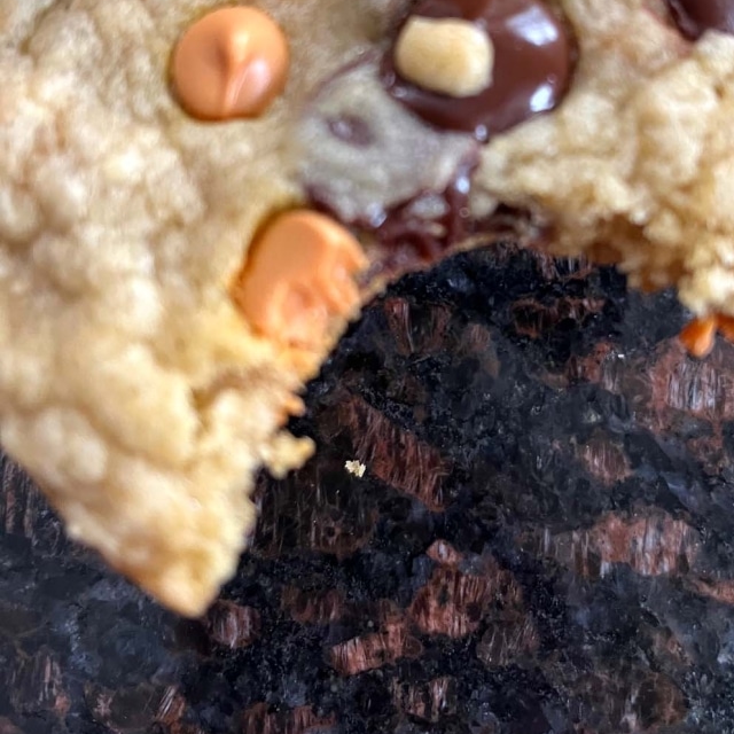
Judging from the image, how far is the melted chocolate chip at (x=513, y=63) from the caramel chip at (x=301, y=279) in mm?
My estimate is 25 millimetres.
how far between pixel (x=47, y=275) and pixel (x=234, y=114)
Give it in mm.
~21 millimetres
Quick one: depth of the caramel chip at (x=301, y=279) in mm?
Close to 124 millimetres.
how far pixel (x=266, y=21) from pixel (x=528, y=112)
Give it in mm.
About 23 millimetres, straight-line.
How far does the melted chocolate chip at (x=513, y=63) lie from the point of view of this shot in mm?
Its depth is about 127 millimetres.
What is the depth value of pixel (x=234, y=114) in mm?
129 millimetres or so.
